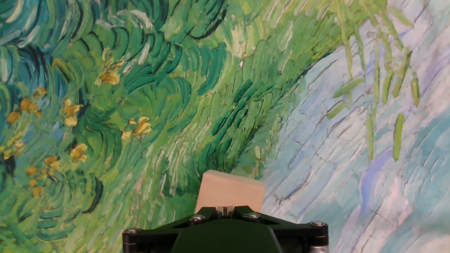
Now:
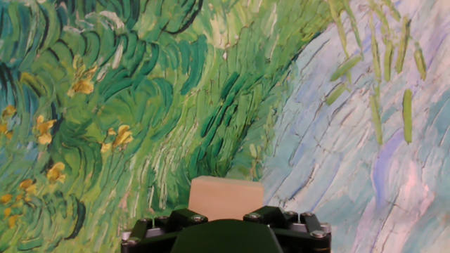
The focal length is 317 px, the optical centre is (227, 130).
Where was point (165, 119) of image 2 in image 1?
[181, 115]
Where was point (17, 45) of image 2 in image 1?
[52, 32]
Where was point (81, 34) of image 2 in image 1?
[112, 29]
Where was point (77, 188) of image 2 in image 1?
[97, 168]
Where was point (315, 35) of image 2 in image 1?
[324, 54]
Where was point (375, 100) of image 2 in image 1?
[371, 119]
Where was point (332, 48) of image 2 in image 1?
[339, 68]
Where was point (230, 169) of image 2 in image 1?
[236, 167]
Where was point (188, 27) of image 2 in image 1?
[210, 34]
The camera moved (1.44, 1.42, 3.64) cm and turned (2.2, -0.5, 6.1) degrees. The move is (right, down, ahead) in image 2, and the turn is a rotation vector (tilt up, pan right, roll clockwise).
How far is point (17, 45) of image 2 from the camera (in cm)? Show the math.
In image 1: (52, 32)
Lens distortion: small
With the camera's turn undone = (52, 32) rotated by (-2.2, 0.5, -6.1) degrees = (49, 64)
Shift in x = 49 - 17 = 32 px
Pixels from centre = 49 - 227 = -178 px
Depth = (focal length · move right - pixels from centre · move ahead) / shift = (317 · 1.44 - (-178) · 3.64) / 32 = (456.48 - (-647.92)) / 32 = 1104.4 / 32 = 34.5 cm
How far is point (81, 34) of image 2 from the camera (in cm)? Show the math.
In image 1: (112, 29)
Lens distortion: small
With the camera's turn undone = (112, 29) rotated by (-2.2, 0.5, -6.1) degrees = (107, 55)
Shift in x = 107 - 81 = 26 px
Pixels from centre = 107 - 227 = -120 px
Depth = (focal length · move right - pixels from centre · move ahead) / shift = (317 · 1.44 - (-120) · 3.64) / 26 = (456.48 - (-436.8)) / 26 = 893.28 / 26 = 34.4 cm
